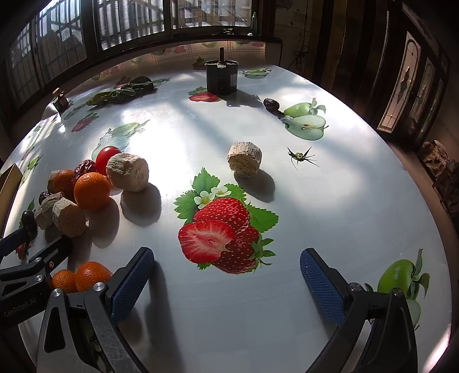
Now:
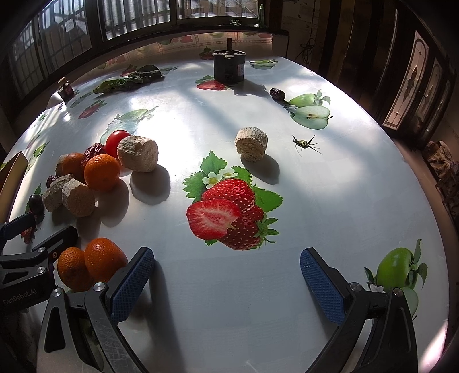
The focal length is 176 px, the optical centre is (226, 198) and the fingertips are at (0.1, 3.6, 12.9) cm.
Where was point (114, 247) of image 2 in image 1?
[105, 272]
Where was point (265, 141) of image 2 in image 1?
[259, 156]
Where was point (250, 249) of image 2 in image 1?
[245, 272]
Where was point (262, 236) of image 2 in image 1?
[257, 259]
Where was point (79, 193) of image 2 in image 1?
[69, 213]
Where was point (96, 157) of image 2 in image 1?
[85, 175]
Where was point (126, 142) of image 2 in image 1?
[115, 160]
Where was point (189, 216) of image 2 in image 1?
[181, 238]
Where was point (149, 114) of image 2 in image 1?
[141, 128]
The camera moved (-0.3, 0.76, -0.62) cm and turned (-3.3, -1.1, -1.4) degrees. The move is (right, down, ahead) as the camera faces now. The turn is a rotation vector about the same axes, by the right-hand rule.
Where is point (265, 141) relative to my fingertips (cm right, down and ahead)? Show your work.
Same point in image 1: (259, 156)
Lens distortion: small
Without the rotation = (259, 156) rotated by (3.3, 1.1, 1.4) degrees = (264, 146)
Parallax in y = 146 - 141 = 5 px, too small to triangulate
Estimated depth ≈ 14.7 cm
Right of the camera ≈ 3.4 cm
Down from the camera ≈ -5.0 cm
From the fingertips = (right, down, depth) - fingertips = (3.4, -5.0, 14.7) - (0.1, 3.6, 12.9) = (3.3, -8.6, 1.8) cm
If I closed now, would that point be between the fingertips? no
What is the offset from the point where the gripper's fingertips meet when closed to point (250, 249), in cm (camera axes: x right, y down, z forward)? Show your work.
Same point in image 1: (245, 272)
Lens distortion: too large to triangulate
Estimated depth ≈ 11.6 cm
Right of the camera = (x - centre x) × depth / focal length = (250 - 226) × 11.6 / 176 = 1.6 cm
Down from the camera = (y - centre y) × depth / focal length = (249 - 198) × 11.6 / 176 = 3.4 cm
From the fingertips = (right, down, depth) - fingertips = (1.6, 3.4, 11.6) - (0.1, 3.6, 12.9) = (1.5, -0.2, -1.3) cm
If I closed now, would that point be between the fingertips? yes
